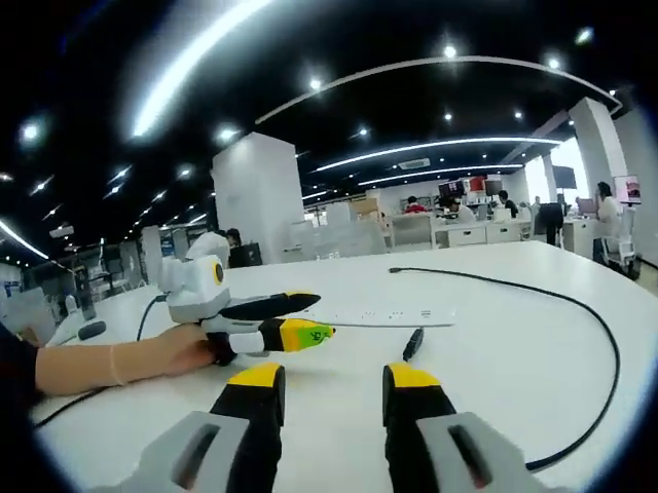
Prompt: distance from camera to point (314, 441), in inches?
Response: ~4.3 in

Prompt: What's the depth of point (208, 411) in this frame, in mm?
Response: ~136 mm

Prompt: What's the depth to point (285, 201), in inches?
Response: ~123.2 in

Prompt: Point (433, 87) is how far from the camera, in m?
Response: ~2.220 m

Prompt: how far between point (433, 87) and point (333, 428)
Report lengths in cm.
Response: ~374.8 cm

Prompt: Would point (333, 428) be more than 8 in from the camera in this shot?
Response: no

